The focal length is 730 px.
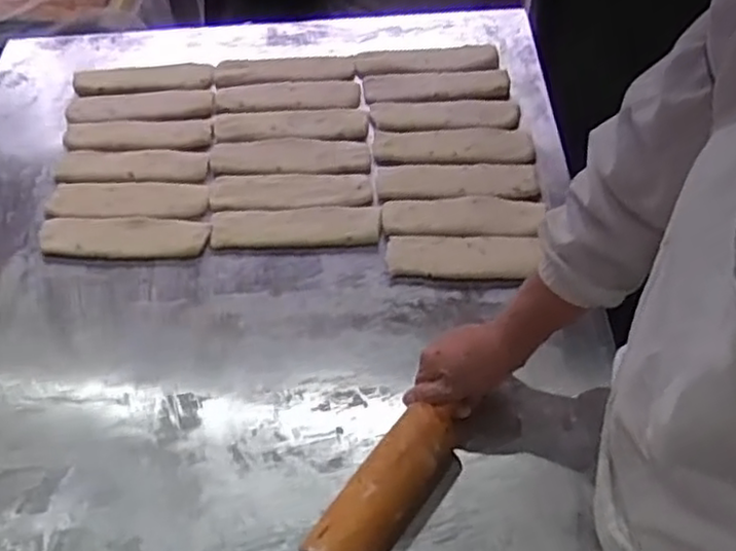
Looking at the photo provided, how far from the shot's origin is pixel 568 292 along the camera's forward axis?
597 millimetres

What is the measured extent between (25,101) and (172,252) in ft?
1.296

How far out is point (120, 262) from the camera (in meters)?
0.866

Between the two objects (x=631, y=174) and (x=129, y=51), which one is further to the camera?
(x=129, y=51)

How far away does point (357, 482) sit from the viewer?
2.077 ft

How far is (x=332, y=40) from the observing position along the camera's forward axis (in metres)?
1.110

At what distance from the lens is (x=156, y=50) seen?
3.653ft

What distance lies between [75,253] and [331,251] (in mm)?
311

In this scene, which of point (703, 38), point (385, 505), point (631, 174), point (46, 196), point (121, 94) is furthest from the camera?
point (121, 94)

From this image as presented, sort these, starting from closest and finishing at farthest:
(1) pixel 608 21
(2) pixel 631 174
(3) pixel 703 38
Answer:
1. (3) pixel 703 38
2. (2) pixel 631 174
3. (1) pixel 608 21

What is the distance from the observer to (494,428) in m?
0.699

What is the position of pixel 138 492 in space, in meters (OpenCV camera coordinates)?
(-0.218, 0.206, 0.697)

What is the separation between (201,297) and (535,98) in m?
0.520

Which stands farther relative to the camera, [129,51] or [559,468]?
[129,51]

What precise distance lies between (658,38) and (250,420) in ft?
3.494

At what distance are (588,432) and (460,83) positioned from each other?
527mm

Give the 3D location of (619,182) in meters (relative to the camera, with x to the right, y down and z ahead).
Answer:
(0.172, -0.064, 0.502)

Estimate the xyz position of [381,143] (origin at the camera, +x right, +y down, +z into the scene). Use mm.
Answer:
(18, -171, 953)

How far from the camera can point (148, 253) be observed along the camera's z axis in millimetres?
878

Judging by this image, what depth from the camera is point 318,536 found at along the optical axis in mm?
611

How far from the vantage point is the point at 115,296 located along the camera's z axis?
0.859 m

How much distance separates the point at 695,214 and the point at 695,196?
11 mm

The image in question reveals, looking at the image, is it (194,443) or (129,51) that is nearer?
(194,443)
